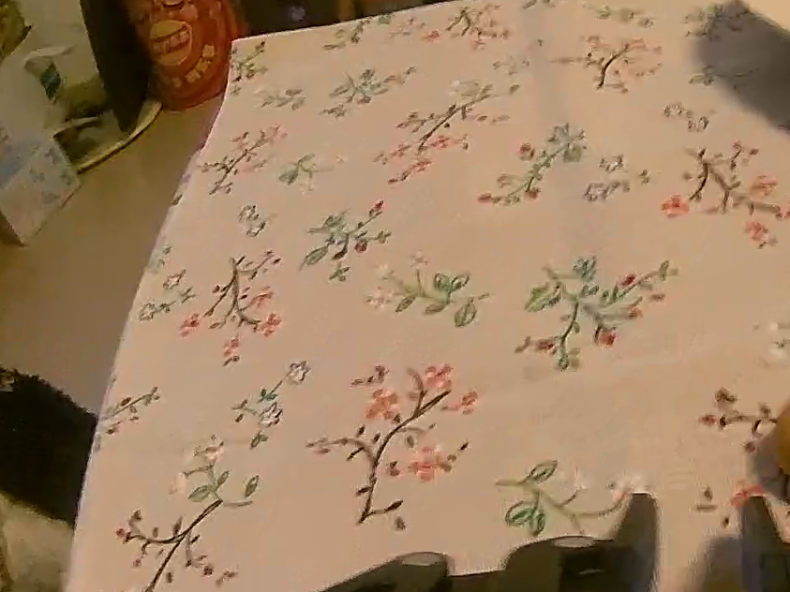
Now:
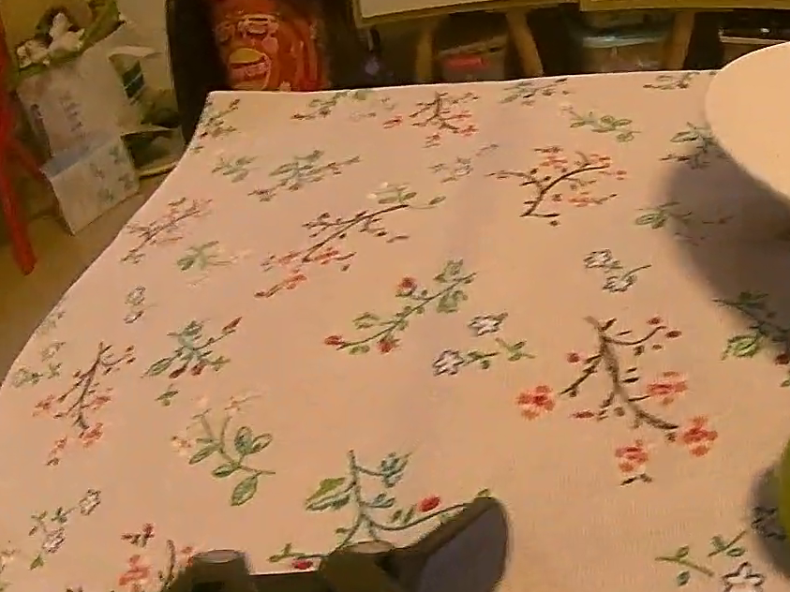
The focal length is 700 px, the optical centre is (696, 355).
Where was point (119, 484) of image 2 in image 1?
[324, 350]
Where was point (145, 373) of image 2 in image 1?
[301, 264]
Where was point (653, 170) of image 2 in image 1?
[682, 45]
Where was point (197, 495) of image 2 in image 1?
[417, 332]
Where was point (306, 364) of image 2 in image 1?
[470, 219]
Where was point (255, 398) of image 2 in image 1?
[435, 252]
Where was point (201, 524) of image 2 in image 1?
[433, 350]
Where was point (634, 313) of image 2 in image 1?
[719, 142]
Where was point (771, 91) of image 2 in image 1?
out of view
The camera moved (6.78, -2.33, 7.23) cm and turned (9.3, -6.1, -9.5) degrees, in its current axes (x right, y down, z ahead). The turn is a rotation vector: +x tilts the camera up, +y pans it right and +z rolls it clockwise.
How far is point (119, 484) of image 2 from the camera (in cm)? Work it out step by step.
Match in image 1: (324, 350)
Lens distortion: too large to triangulate
Estimated depth ≈ 15.1 cm
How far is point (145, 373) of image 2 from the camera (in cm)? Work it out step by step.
Match in image 1: (301, 264)
Lens distortion: too large to triangulate
Estimated depth ≈ 18.5 cm
